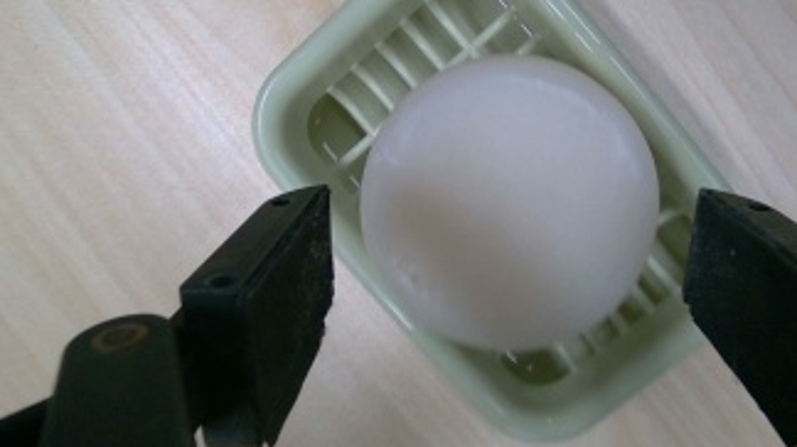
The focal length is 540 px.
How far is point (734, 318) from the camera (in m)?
0.085
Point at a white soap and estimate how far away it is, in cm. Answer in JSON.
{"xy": [507, 200], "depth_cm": 11.2}
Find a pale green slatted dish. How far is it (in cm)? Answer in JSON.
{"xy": [306, 89], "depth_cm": 13.4}
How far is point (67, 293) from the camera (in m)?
0.179
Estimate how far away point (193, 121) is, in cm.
16.8
